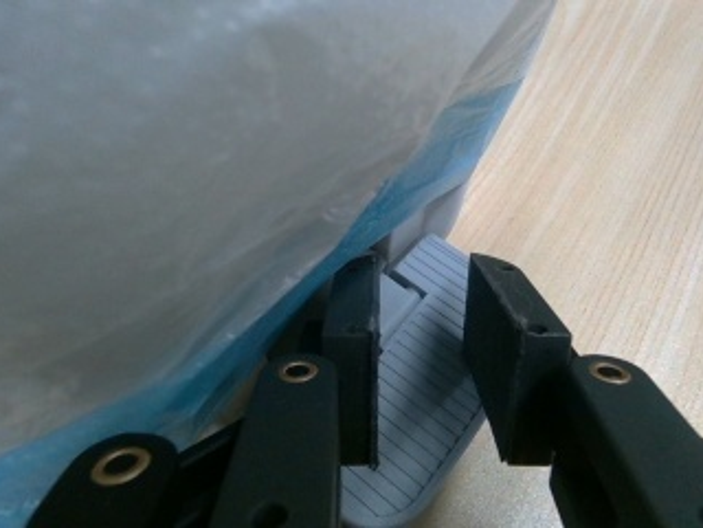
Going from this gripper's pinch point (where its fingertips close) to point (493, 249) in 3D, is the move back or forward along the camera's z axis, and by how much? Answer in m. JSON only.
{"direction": "forward", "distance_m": 0.029}

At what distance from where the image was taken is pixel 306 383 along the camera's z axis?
2.53 inches

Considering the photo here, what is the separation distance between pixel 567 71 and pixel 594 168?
6.0cm

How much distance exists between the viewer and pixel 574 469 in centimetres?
5.9

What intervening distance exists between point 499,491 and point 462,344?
3.5 cm

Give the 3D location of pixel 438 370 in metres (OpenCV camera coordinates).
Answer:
(0.017, 0.021, 0.093)

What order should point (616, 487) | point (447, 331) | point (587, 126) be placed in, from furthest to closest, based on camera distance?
point (587, 126), point (447, 331), point (616, 487)

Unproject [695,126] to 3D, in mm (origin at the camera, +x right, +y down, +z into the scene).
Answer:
(132, -53, 173)

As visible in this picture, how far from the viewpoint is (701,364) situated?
0.383ft

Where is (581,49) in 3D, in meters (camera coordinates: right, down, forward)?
(0.103, -0.096, 0.206)

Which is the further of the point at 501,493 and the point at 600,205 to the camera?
the point at 600,205

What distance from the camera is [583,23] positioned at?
22.0 cm

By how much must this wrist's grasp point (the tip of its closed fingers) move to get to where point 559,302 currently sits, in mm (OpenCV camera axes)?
(41, 3, 17)

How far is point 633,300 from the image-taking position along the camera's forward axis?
5.08 inches

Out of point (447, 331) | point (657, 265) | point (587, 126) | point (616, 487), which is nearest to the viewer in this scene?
point (616, 487)

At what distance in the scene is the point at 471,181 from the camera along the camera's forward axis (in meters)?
0.16

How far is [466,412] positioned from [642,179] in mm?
119

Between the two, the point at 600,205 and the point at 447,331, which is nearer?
the point at 447,331

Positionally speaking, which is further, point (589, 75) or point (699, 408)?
point (589, 75)

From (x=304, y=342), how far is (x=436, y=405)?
2.7cm

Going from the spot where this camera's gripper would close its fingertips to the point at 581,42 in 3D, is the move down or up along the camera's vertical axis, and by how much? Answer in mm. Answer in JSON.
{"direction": "up", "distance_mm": 108}

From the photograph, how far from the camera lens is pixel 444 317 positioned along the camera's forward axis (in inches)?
4.00

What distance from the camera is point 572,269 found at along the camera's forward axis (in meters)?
0.14

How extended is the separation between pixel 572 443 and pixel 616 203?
0.384ft

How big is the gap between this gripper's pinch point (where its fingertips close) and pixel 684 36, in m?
0.20

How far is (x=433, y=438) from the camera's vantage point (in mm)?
83

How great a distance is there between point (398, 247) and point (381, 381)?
3.2 cm
